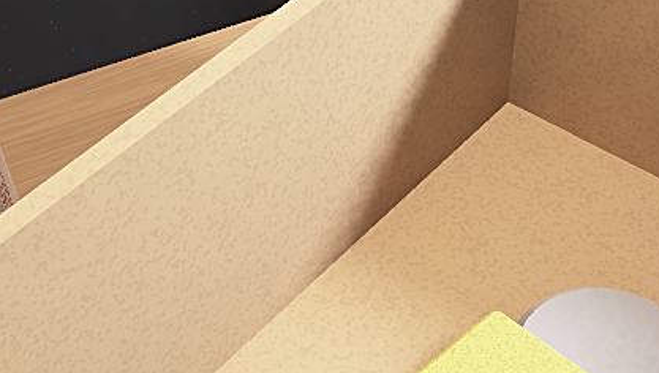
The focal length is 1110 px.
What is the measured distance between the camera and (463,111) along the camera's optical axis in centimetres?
60.9

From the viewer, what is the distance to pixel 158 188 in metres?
0.427

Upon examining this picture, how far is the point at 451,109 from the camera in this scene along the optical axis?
596 mm

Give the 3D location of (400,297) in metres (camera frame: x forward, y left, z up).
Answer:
(0.558, -0.035, -0.055)

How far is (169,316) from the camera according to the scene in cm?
47.7

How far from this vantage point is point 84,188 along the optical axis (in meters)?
0.393

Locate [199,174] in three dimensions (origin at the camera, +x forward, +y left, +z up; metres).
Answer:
(0.444, 0.052, 0.005)

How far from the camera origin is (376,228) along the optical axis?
58.9cm

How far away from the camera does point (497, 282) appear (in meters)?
0.562

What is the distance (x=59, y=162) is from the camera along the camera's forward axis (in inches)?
25.06

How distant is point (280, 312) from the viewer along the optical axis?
1.820 ft

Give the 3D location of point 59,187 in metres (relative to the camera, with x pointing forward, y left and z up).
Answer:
(0.389, 0.095, 0.000)
